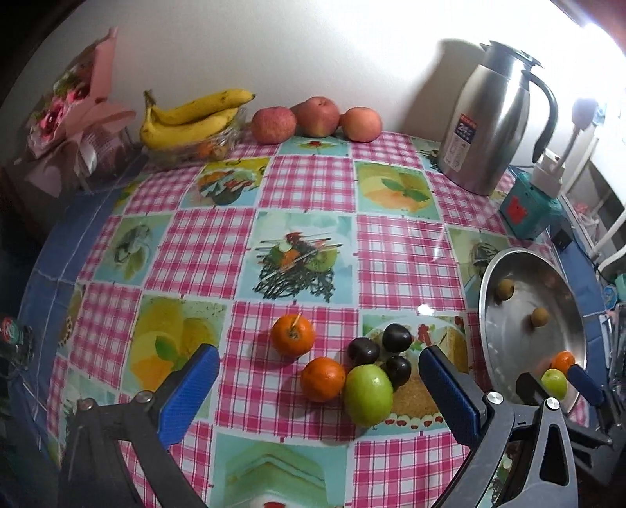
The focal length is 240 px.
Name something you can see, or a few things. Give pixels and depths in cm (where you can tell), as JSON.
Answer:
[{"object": "teal box", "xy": [528, 211]}, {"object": "pink bouquet", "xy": [78, 113]}, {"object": "green fruit", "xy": [368, 394], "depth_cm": 15.3}, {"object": "steel thermos", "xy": [493, 121], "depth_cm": 21.7}]

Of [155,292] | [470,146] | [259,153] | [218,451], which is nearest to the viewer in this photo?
[218,451]

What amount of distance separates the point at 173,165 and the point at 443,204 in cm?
44.5

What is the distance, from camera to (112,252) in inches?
9.92

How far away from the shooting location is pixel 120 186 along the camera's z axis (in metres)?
0.329

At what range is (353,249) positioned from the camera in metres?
0.255

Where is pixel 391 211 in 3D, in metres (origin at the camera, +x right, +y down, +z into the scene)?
(0.092, -0.080, 0.283)

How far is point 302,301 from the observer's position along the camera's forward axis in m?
0.226

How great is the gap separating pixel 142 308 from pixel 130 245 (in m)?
0.109

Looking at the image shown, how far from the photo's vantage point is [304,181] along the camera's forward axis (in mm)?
304

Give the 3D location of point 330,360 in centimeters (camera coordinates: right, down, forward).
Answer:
(1.0, 6.4, 17.4)

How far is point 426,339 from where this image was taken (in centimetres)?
20.7

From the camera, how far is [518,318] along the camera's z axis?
0.699 feet

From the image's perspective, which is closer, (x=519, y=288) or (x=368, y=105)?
(x=519, y=288)

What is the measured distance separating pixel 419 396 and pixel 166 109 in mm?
635

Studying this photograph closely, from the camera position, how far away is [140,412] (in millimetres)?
53

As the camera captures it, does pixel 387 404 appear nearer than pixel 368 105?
Yes

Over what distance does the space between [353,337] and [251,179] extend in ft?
0.809
